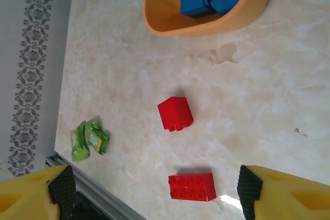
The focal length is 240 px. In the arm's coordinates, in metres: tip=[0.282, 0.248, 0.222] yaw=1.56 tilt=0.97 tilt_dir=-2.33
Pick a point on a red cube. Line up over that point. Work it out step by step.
Red cube: at (175, 113)
Spot straight below the gripper: (311, 142)
Error right in the picture ≈ -0.150 m
Error up in the picture ≈ 0.032 m
Picture right, in the arm's axes = (cos(yaw), sin(yaw)) = (cos(1.56), sin(1.56)) = (0.011, 1.000)
Picture up, in the arm's axes = (-sin(yaw), cos(yaw)) = (-1.000, 0.011)
Move = error right × picture right + error up × picture up = -0.150 × (0.011, 1.000) + 0.032 × (-1.000, 0.011) = (-0.034, -0.150) m
Target = tip + move = (0.282, 0.248) + (-0.034, -0.150) = (0.248, 0.098) m
Distance to move = √((-0.034)² + (-0.150)²) = 0.154 m
Already lined up (within 0.02 m)? 0.154 ≥ 0.02, so no
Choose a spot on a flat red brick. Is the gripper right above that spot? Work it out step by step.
Flat red brick: at (192, 187)
Spot straight below the gripper: (311, 142)
Error right in the picture ≈ -0.136 m
Error up in the picture ≈ -0.064 m
Picture right, in the arm's axes = (cos(yaw), sin(yaw)) = (cos(1.56), sin(1.56)) = (0.011, 1.000)
Picture up, in the arm's axes = (-sin(yaw), cos(yaw)) = (-1.000, 0.011)
Move = error right × picture right + error up × picture up = -0.136 × (0.011, 1.000) + (-0.064) × (-1.000, 0.011) = (0.063, -0.137) m
Target = tip + move = (0.282, 0.248) + (0.063, -0.137) = (0.345, 0.111) m
Distance to move = √(0.063² + (-0.137)²) = 0.151 m
Lined up (within 0.02 m)? 0.151 ≥ 0.02, so no
